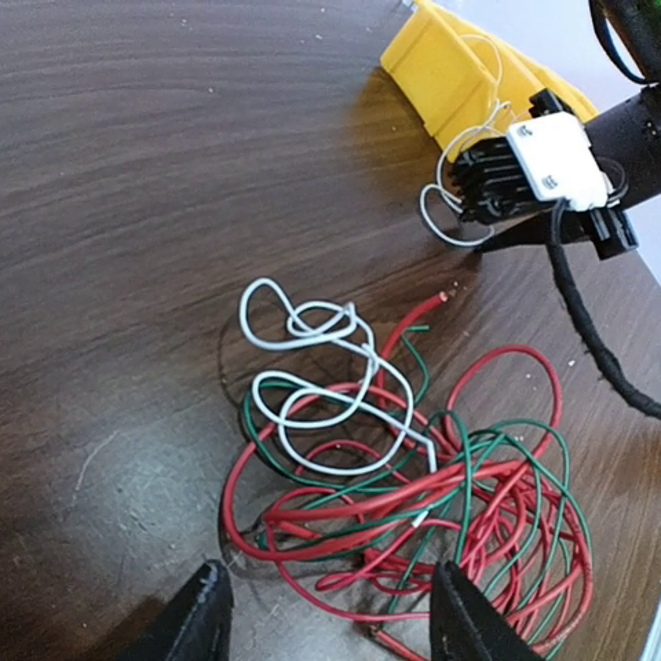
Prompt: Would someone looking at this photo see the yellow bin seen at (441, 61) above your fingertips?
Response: yes

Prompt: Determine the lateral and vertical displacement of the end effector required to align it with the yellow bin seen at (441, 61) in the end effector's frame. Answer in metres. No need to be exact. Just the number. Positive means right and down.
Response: (0.09, -0.17)

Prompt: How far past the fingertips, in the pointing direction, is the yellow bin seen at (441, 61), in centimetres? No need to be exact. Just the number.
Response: 33

